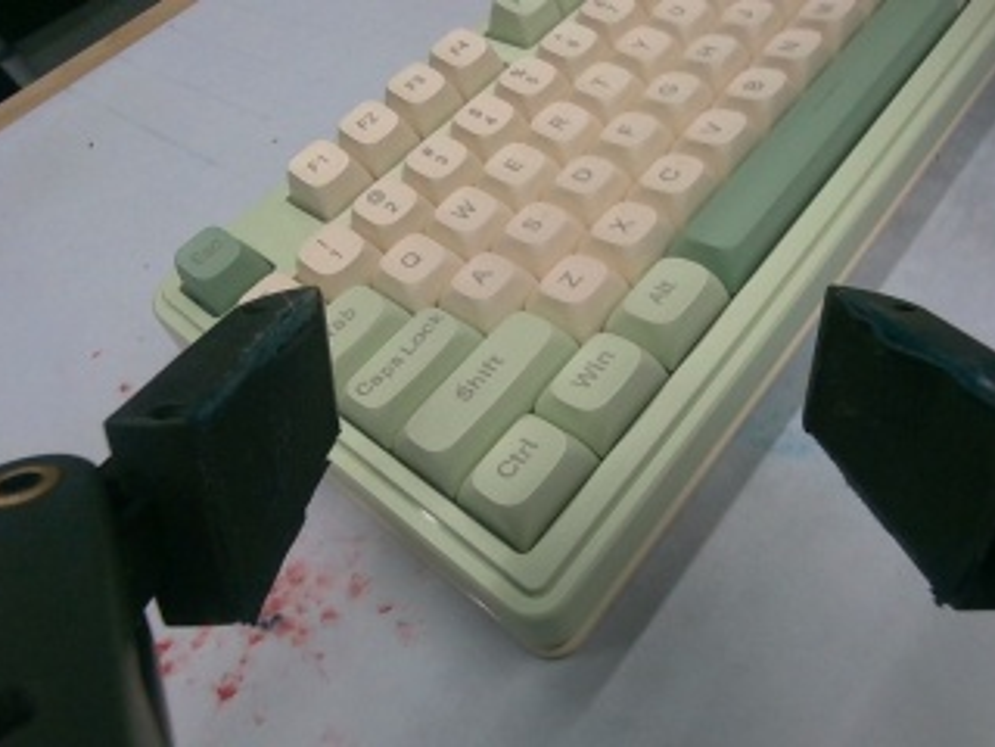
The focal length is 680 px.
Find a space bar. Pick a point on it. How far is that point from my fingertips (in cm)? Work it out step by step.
Where the fingertips would meet: at (568, 344), depth ≈ 10.8 cm
Space bar: at (729, 241), depth ≈ 14.4 cm
Forward = object depth − fingertip depth = 14.4 − 10.8 = 3.6 cm
Right of the fingertips ≈ 3.6 cm
Down from the fingertips ≈ -2.4 cm
Straight-line distance = √(forward² + right² + down²) = √(3.6² + 3.6² + (-2.4)²) = 5.6 cm
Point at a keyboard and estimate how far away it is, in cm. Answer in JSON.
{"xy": [573, 225], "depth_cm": 15.8}
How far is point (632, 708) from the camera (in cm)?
12.2
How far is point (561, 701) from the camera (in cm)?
12.6
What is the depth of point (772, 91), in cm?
16.7
